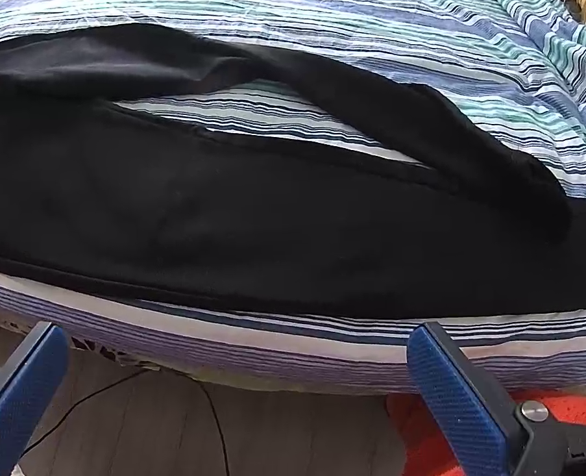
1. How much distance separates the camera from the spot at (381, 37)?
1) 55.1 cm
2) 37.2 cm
1
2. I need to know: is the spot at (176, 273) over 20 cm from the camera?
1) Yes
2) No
1
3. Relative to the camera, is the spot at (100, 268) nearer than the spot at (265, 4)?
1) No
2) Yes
2
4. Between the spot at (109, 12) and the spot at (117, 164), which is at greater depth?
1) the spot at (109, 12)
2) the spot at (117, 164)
1
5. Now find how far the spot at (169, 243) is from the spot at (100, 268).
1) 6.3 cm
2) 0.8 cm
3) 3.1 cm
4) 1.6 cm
1
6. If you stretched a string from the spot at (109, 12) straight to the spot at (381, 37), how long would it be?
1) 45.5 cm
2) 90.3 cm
1
